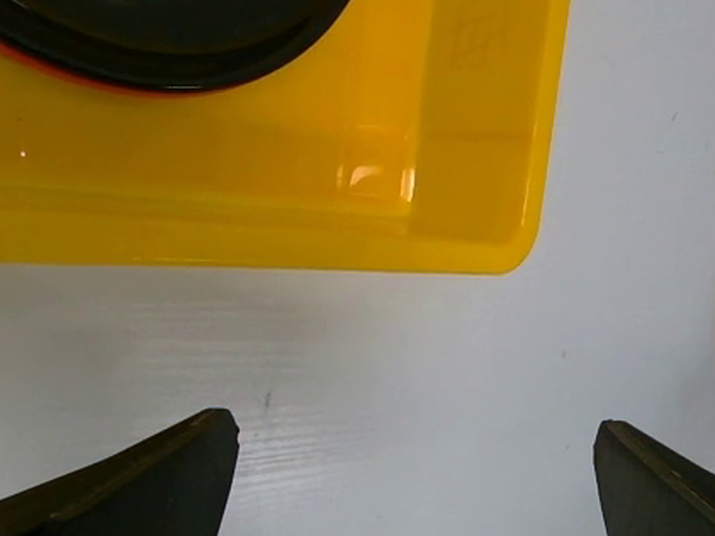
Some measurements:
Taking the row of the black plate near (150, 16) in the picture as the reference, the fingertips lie below it.
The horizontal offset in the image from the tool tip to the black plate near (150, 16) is 6.5 cm to the left.
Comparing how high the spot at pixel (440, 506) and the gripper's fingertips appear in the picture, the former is lower.
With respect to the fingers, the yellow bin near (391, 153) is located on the left.
